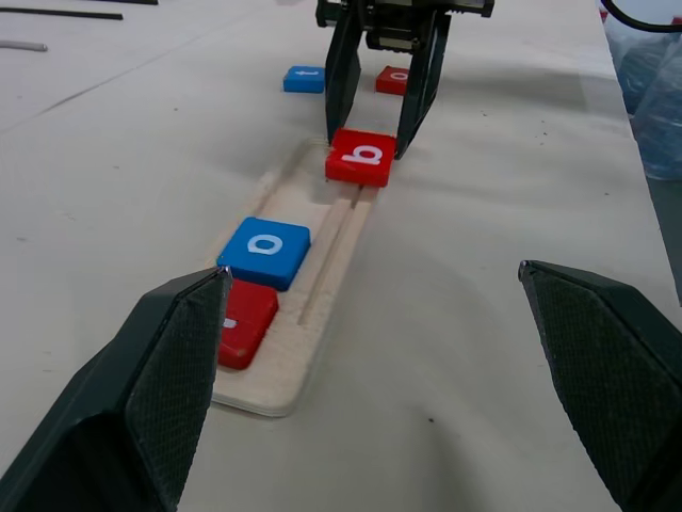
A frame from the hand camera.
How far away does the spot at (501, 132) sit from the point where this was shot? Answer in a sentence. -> The estimated depth of the spot at (501, 132) from the camera is 26.9 centimetres.
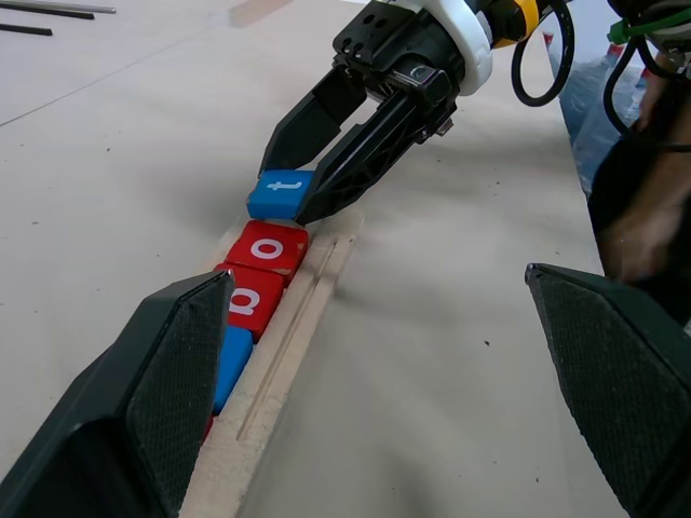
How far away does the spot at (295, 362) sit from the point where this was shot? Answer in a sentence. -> The estimated depth of the spot at (295, 362) from the camera is 15.8 centimetres.
